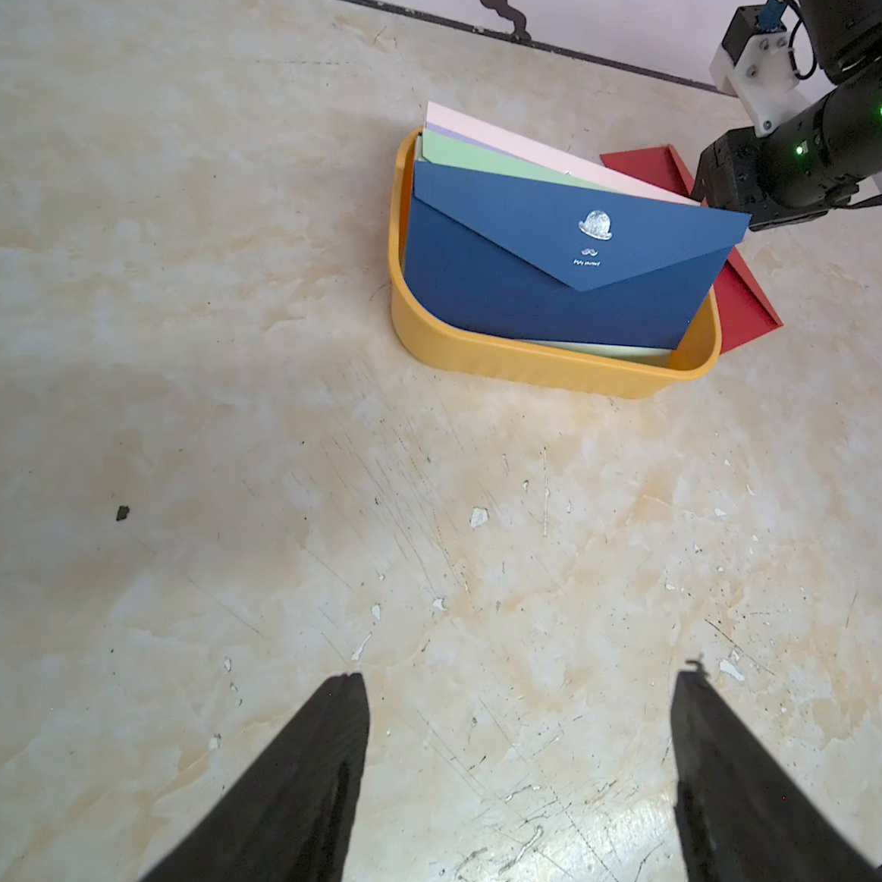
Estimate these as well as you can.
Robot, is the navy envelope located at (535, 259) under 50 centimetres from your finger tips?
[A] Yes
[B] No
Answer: A
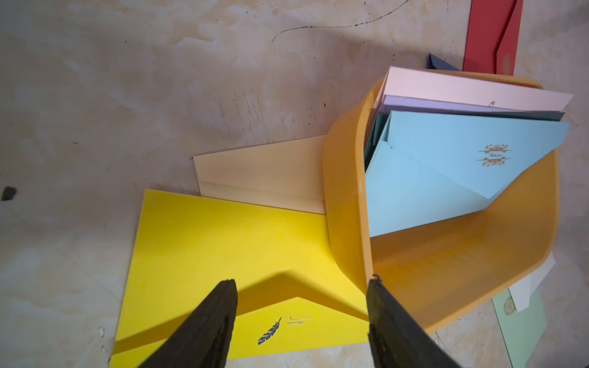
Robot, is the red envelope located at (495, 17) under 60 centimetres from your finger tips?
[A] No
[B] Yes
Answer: B
